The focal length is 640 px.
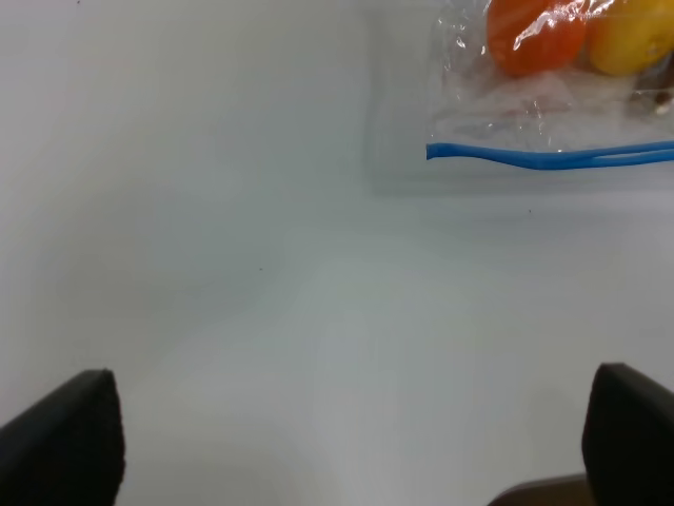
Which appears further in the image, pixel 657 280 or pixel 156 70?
pixel 156 70

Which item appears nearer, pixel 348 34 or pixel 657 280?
pixel 657 280

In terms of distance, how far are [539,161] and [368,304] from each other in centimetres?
18.8

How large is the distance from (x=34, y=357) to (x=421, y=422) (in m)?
0.258

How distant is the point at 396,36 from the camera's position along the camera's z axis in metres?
0.604

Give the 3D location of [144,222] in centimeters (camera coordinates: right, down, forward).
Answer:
(-14.6, -2.0, 49.3)

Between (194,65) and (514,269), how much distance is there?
1.118 ft

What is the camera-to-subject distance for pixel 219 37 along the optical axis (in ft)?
2.005

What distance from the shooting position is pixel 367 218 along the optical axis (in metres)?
0.491

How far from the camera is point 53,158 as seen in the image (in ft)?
1.743

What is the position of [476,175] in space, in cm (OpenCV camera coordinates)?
(11.3, -5.9, 51.3)

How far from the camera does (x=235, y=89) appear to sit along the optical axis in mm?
570

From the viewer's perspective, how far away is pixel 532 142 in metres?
0.526

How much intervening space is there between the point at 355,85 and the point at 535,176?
17.6 centimetres

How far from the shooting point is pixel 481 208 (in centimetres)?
49.3

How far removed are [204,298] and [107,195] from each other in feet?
0.422

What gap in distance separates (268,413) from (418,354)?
0.104 m

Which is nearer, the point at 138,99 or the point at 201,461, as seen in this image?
the point at 201,461

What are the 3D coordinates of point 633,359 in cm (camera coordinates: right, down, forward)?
(19.1, 7.1, 41.4)

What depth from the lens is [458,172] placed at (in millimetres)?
516

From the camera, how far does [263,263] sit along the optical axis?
469mm
